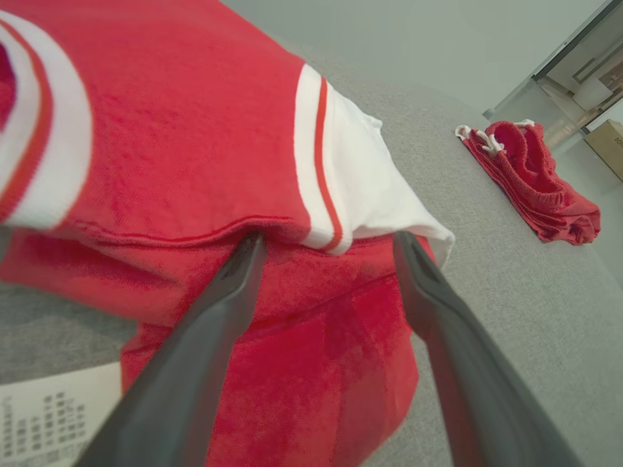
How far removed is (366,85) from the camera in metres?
0.313

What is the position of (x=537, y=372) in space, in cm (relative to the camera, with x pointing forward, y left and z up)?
(20.0, -14.7, -9.0)

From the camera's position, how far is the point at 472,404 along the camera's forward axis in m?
0.059

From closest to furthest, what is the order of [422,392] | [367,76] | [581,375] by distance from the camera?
1. [422,392]
2. [581,375]
3. [367,76]

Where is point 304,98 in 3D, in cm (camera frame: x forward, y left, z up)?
(13.5, 0.3, 5.9)

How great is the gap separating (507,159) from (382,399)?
332 mm

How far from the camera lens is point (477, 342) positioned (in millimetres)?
68

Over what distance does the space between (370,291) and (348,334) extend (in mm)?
21

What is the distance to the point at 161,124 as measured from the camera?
92 millimetres

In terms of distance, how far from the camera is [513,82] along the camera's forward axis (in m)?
0.960

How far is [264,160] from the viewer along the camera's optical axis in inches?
4.15

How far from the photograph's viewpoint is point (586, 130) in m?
3.201

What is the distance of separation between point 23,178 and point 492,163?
37.4 cm

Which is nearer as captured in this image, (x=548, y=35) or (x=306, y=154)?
(x=306, y=154)

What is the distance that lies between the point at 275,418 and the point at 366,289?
5.7cm

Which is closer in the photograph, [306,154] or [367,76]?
[306,154]

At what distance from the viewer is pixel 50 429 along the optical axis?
0.276ft

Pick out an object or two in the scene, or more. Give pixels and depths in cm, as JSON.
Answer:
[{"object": "white printed care label", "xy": [50, 416], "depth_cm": 8.5}]
